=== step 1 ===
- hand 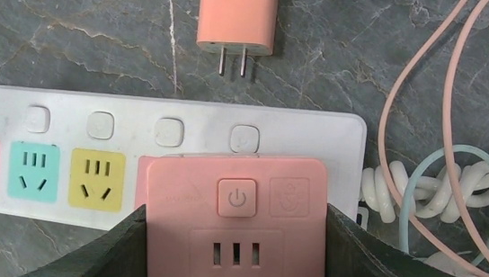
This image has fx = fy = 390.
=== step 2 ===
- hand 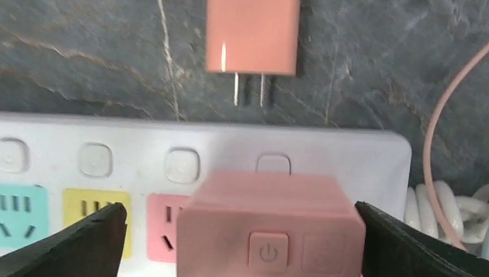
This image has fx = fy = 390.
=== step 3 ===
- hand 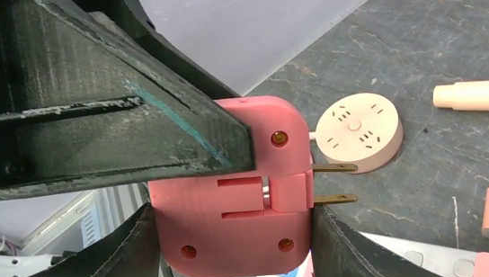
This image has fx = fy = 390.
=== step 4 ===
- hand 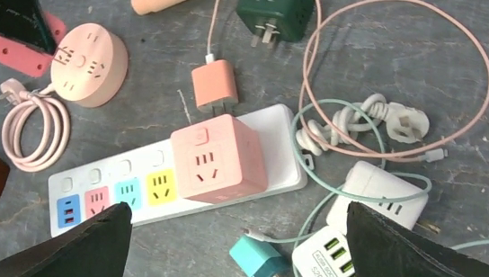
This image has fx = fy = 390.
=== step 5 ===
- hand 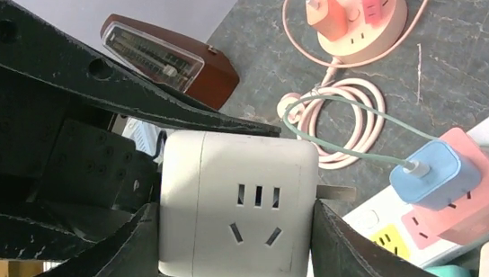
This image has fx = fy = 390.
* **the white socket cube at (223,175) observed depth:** 14cm
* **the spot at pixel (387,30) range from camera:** 42cm
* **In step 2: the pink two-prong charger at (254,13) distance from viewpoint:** 17cm
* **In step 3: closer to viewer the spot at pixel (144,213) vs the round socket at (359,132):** The spot at pixel (144,213)
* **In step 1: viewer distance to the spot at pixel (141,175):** 21cm
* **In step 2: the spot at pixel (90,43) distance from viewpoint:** 21cm
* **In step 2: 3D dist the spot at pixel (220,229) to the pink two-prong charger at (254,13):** 10cm
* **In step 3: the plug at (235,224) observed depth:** 13cm
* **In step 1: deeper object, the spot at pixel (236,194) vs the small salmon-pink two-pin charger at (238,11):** The small salmon-pink two-pin charger at (238,11)
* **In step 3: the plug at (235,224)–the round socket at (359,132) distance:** 36cm
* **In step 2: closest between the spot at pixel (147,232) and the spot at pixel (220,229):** The spot at pixel (220,229)
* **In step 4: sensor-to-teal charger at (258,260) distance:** 33cm
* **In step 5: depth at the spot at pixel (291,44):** 56cm
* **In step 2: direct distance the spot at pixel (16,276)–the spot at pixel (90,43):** 15cm
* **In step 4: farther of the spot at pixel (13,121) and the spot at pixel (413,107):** The spot at pixel (13,121)
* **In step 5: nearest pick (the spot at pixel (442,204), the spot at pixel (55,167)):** The spot at pixel (55,167)
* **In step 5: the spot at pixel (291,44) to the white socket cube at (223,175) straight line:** 45cm
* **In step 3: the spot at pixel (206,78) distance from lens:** 17cm
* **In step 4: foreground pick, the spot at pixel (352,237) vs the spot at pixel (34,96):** The spot at pixel (352,237)
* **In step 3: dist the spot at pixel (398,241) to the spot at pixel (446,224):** 6cm
